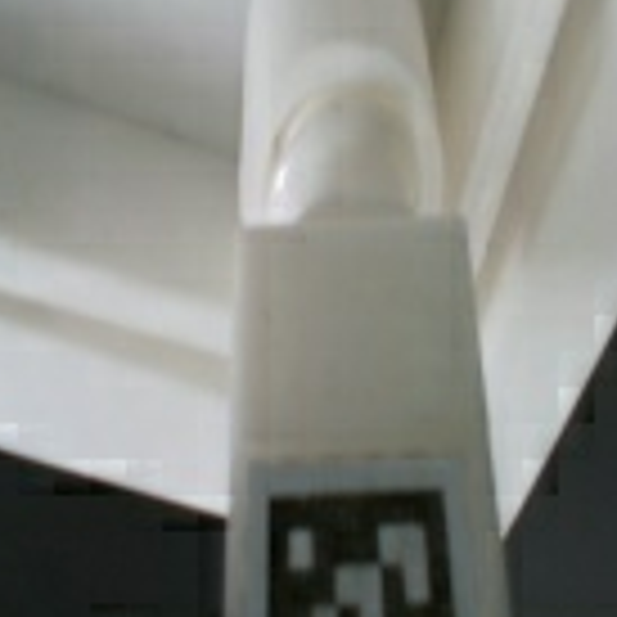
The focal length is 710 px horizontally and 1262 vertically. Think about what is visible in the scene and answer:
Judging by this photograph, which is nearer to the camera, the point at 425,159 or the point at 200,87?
the point at 425,159

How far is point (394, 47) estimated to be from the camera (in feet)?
0.32

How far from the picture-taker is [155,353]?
0.13 metres

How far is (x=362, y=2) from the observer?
0.10 metres

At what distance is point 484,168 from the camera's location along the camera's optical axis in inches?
4.63

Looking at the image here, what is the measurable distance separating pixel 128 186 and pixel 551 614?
0.15m

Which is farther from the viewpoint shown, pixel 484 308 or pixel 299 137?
pixel 484 308

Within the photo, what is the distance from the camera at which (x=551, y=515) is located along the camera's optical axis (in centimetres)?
19.6

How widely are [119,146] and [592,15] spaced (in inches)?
3.32

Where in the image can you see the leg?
(358, 353)

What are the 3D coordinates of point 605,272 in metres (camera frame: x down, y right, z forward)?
(-0.004, 0.052, 0.125)

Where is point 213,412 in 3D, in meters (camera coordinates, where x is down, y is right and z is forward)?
(0.011, -0.018, 0.136)

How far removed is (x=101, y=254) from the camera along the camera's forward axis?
12.4cm

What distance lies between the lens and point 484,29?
120 millimetres

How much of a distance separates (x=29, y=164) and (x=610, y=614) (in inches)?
7.02

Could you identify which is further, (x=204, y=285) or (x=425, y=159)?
(x=204, y=285)

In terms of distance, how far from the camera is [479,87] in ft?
0.39
